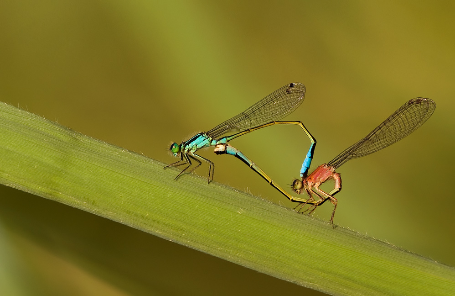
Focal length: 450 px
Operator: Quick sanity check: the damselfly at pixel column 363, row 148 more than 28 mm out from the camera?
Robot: Yes
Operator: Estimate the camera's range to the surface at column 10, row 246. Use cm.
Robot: About 4.1 cm
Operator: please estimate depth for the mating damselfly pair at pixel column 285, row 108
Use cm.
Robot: About 7.2 cm
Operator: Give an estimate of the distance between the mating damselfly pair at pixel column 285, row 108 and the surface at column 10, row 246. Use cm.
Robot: About 4.5 cm
